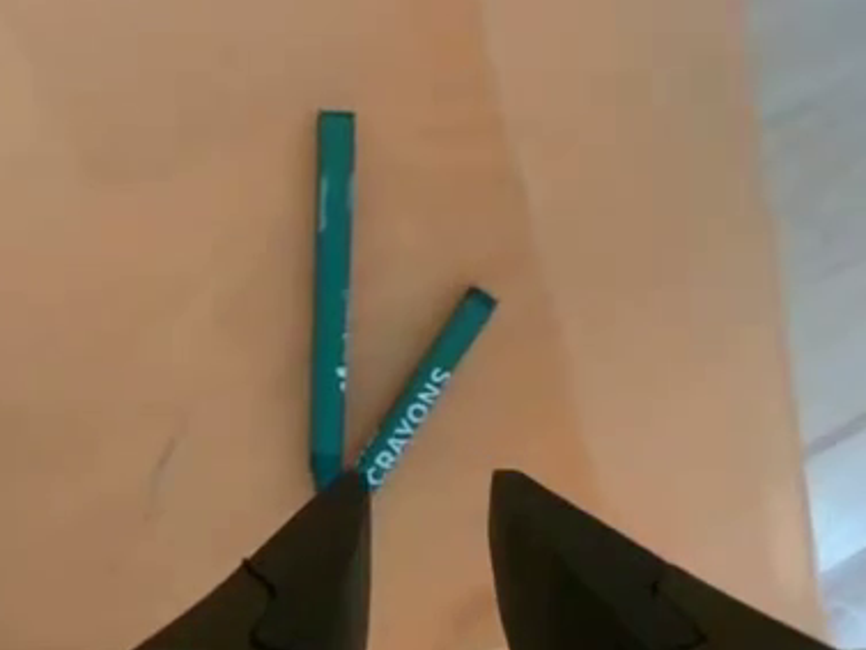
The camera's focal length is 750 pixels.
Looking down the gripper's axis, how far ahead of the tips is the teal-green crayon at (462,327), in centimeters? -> 6.9
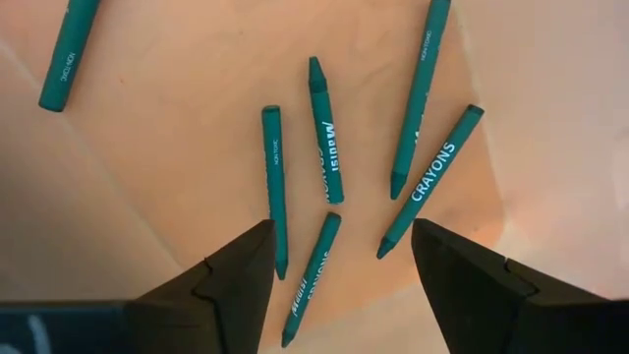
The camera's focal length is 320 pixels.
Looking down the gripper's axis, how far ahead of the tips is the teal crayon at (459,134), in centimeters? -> 4.6
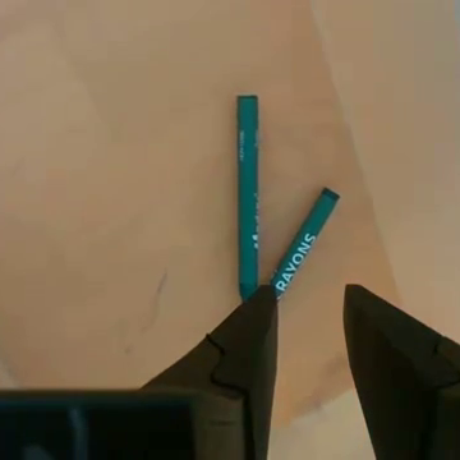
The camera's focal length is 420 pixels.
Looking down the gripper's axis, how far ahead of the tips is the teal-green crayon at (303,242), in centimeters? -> 6.7
